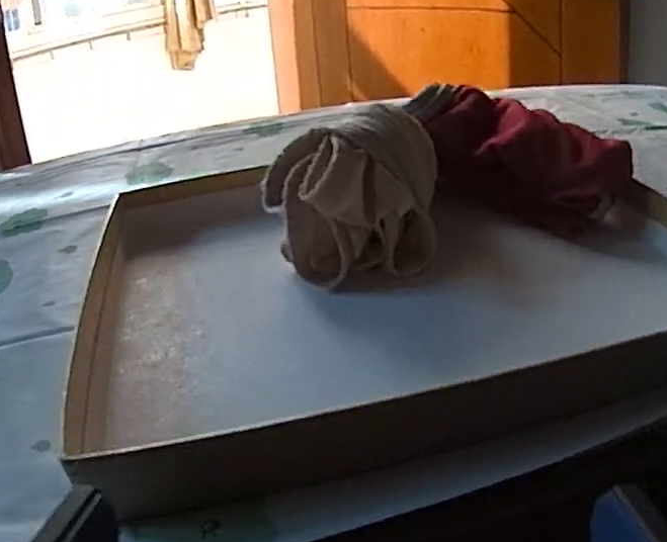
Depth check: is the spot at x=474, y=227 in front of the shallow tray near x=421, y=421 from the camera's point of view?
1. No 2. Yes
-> 1. No
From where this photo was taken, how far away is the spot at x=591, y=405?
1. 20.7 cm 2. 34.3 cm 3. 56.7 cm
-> 1. 20.7 cm
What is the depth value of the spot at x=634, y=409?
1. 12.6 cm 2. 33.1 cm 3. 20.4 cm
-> 3. 20.4 cm
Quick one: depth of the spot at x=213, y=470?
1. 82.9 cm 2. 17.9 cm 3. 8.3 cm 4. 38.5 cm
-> 2. 17.9 cm
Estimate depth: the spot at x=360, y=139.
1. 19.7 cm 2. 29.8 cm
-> 2. 29.8 cm
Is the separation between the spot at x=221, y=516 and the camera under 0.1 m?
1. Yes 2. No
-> 2. No
